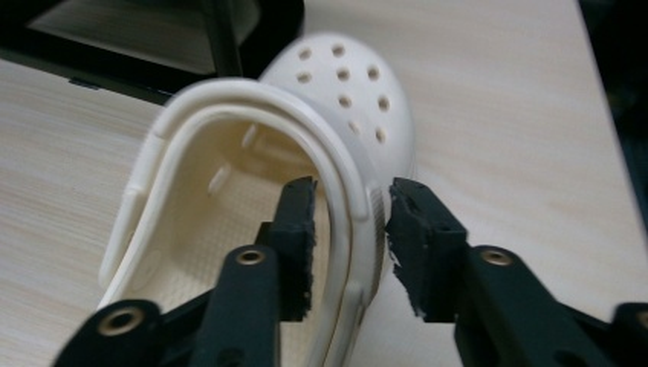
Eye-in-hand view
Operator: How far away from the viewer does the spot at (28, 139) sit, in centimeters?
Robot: 21.9cm
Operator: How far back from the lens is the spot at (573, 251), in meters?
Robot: 0.197m
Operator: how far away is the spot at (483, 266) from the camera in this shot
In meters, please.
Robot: 0.065m
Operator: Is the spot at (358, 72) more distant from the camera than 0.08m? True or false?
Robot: true
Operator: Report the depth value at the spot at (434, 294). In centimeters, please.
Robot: 7.5cm
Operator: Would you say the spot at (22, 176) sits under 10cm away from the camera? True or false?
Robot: false
